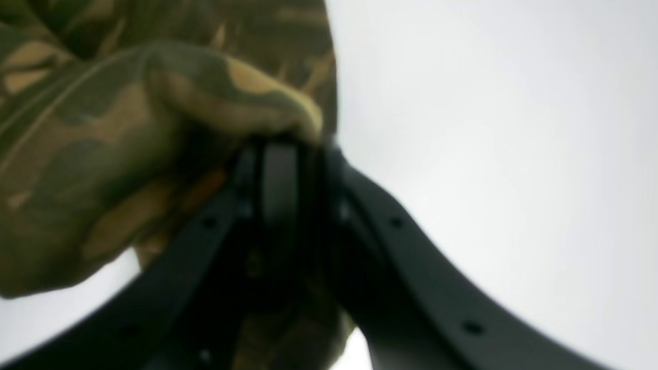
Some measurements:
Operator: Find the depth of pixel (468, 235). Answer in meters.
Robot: 0.305m
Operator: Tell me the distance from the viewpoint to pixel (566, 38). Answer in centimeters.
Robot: 37.4cm
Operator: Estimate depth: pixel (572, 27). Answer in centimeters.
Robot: 37.9cm
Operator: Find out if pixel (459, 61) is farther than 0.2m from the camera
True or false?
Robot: True
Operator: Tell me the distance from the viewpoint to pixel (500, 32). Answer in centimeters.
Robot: 34.6cm
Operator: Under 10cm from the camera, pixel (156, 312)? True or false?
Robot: True
